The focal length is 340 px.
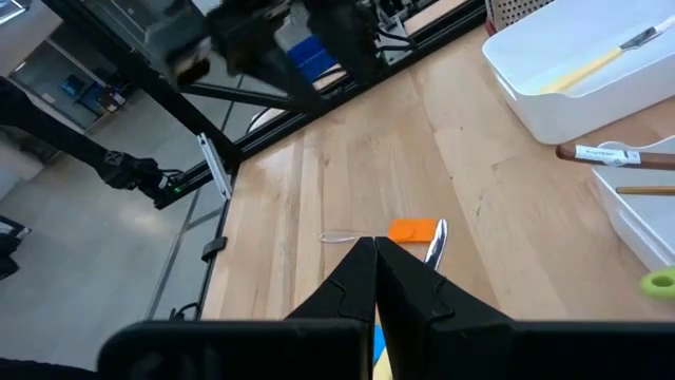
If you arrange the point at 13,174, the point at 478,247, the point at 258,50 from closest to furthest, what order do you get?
the point at 258,50 → the point at 478,247 → the point at 13,174

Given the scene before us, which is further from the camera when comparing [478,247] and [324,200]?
[324,200]

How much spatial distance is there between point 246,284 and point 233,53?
0.381m

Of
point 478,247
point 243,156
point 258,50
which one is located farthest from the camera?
point 243,156

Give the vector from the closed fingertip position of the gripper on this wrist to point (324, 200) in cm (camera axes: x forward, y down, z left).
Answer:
(42.8, -0.7, 3.3)

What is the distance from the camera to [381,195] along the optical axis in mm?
473

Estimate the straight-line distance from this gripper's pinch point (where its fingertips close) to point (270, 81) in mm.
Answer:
187

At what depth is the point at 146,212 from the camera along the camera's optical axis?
3098 millimetres

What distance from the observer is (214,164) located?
71.7 cm

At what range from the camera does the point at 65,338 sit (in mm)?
2436

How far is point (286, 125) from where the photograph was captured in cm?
73.0

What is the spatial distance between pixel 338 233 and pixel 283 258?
9.7cm

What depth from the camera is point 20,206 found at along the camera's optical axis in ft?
15.219

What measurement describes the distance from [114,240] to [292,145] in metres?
3.123

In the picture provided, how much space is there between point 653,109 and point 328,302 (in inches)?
16.72

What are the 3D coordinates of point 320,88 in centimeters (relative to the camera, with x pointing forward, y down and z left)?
(77.6, -23.8, 4.3)

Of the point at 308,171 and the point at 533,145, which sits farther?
the point at 308,171

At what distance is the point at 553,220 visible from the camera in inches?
12.74

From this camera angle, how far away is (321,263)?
0.458 meters

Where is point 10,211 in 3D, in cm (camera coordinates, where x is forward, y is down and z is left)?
(460.8, 25.7, 449.4)

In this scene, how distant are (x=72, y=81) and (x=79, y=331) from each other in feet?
12.260

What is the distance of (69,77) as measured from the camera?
14.833 feet

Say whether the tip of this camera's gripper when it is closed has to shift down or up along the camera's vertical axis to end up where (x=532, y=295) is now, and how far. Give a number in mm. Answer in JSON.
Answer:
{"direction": "down", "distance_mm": 71}

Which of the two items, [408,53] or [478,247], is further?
[408,53]

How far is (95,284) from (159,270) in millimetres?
877

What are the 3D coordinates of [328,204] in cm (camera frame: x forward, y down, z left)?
(52.5, 1.8, 1.6)

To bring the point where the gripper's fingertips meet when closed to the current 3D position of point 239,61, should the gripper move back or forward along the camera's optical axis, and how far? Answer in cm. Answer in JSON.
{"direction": "forward", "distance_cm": 12.6}
